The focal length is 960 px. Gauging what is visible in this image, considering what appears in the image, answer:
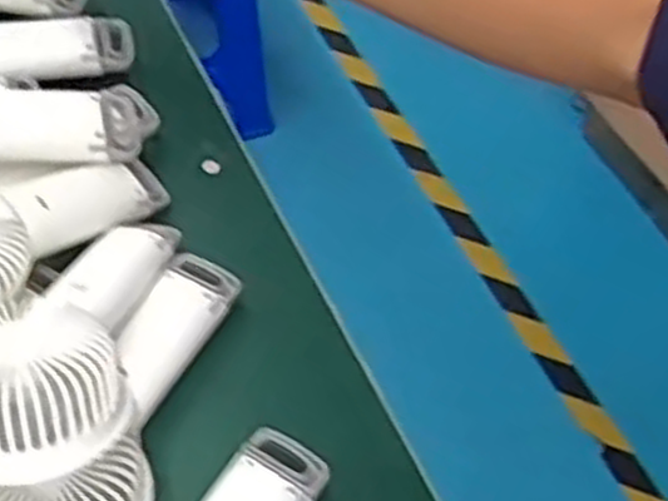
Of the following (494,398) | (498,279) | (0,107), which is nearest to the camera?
(0,107)

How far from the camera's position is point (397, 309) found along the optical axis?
132.3 centimetres

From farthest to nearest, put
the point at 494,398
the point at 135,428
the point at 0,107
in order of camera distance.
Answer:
the point at 494,398, the point at 0,107, the point at 135,428

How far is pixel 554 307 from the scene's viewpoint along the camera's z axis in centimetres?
134.0

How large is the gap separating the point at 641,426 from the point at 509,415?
0.16m

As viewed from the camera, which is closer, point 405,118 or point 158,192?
point 158,192

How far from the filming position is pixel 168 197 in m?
0.54

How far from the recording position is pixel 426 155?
151.6cm

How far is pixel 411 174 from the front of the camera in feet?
4.86

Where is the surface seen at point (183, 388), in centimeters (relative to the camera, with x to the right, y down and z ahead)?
(-7.6, 6.9, 47.5)

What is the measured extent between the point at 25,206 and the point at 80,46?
145 millimetres

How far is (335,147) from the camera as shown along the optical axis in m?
1.45

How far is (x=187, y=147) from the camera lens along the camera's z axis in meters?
0.57

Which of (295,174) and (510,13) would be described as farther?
(295,174)

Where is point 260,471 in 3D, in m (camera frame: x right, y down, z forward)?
(-0.033, 0.100, 0.428)

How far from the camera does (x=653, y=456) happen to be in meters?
1.24

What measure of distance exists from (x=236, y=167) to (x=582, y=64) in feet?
0.68

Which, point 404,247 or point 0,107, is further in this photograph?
point 404,247

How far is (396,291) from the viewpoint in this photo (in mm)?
1346

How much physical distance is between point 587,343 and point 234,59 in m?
0.64

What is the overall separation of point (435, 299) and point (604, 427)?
0.28 meters

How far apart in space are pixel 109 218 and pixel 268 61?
95.0 cm

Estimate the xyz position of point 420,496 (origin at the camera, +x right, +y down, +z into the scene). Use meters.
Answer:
(0.041, 0.119, 0.463)
